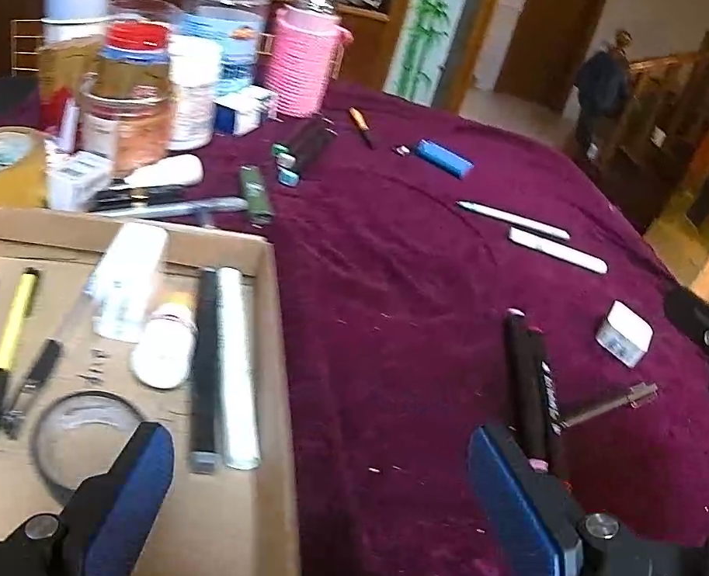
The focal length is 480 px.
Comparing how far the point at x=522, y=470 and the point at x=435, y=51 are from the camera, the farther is the point at x=435, y=51.
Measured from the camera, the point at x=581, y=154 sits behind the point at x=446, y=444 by 2.99 m.
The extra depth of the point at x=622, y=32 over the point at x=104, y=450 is 2.47 m.
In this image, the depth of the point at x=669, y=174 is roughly 2.79 m.
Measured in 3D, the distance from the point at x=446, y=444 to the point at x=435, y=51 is 1.42 m.
